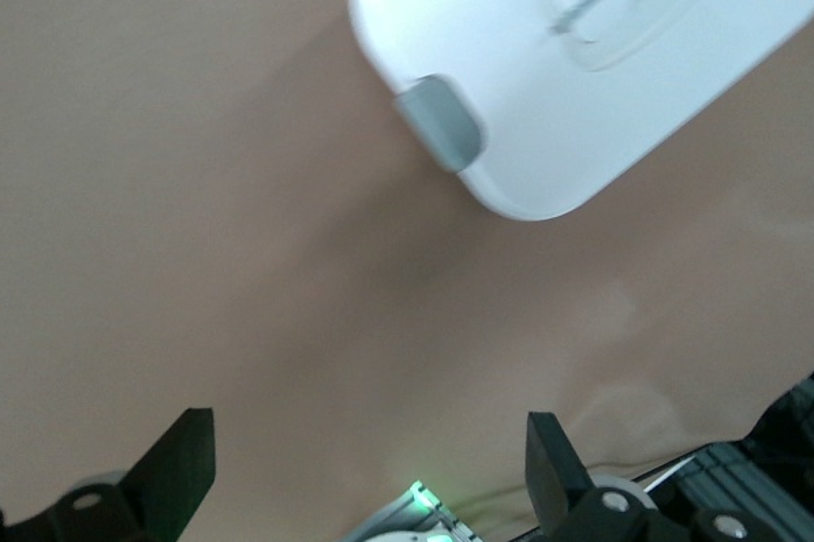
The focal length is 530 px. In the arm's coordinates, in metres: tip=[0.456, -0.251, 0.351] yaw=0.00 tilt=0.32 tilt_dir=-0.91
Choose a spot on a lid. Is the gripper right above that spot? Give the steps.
Lid: at (548, 32)
Where the gripper would land: (317, 165)
Error right in the picture ≈ 0.154 m
Error up in the picture ≈ 0.114 m
Picture right, in the arm's axes = (cos(yaw), sin(yaw)) = (cos(0.00), sin(0.00)) = (1.000, 0.000)
Picture up, in the arm's axes = (-sin(yaw), cos(yaw)) = (0.000, 1.000)
Move = error right × picture right + error up × picture up = 0.154 × (1.000, 0.000) + 0.114 × (0.000, 1.000) = (0.154, 0.114) m
New position = tip + move = (0.456, -0.251) + (0.154, 0.114) = (0.610, -0.137) m
Length of the move = √(0.154² + 0.114²) = 0.192 m
Lined up (within 0.02 m)? 0.192 ≥ 0.02, so no
